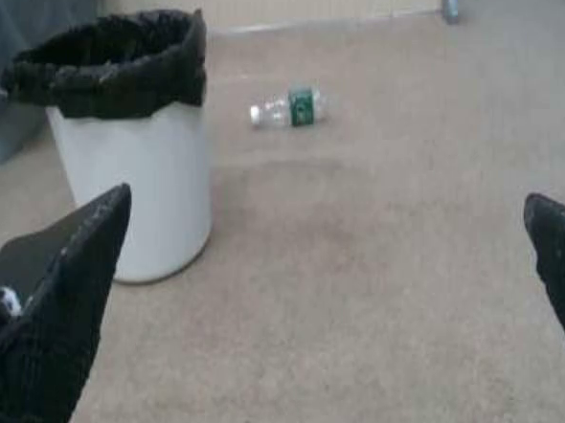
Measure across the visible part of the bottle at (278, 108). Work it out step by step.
True size: about 16.9 cm
Opposite edges: (250, 112), (325, 104)
Size in the image = sqrt((325 - 250)^2 + (112 - 104)^2) = 75 px
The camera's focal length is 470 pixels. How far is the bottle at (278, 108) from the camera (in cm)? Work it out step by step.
Depth = focal length * true size / size in the image = 470 * 16.9 / 75 = 105.9 cm
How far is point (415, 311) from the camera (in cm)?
59.3
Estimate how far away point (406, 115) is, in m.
1.02
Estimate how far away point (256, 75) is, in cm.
129.4
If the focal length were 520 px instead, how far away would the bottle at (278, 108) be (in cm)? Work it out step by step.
Depth = focal length * true size / size in the image = 520 * 16.9 / 75 = 117.2 cm
